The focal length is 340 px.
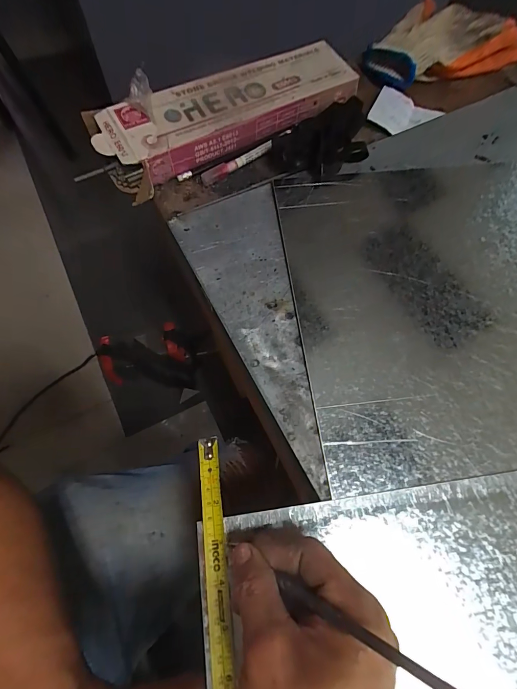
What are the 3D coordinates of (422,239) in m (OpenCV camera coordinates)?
(0.175, -0.112, 0.357)

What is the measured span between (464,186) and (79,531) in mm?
575

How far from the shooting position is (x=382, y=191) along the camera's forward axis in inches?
15.17

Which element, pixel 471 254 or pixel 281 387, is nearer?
pixel 281 387

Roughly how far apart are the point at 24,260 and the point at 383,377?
202.6 centimetres

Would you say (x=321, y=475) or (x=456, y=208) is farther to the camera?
(x=456, y=208)

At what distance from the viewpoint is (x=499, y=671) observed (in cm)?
21.0

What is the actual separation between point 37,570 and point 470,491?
0.332 m

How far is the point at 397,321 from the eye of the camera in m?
0.321

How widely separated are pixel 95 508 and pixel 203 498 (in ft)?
0.613

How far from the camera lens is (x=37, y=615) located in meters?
0.234

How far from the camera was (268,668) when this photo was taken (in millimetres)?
153

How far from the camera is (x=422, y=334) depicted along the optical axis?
31.6 cm

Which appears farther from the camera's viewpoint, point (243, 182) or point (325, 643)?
point (243, 182)

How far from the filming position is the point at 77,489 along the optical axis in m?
0.373

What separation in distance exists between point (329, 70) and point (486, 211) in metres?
0.269

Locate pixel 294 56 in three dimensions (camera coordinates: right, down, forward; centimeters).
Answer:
(4.7, -37.7, 44.0)

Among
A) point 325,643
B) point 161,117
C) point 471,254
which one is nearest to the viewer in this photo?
point 325,643

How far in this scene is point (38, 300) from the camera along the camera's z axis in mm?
1935

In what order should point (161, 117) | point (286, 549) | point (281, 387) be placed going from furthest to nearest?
point (161, 117) → point (281, 387) → point (286, 549)

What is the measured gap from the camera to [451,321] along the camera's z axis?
320mm

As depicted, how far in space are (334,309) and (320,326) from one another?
0.024 m

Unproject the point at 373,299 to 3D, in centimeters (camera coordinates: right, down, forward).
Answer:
(11.3, -4.5, 33.2)
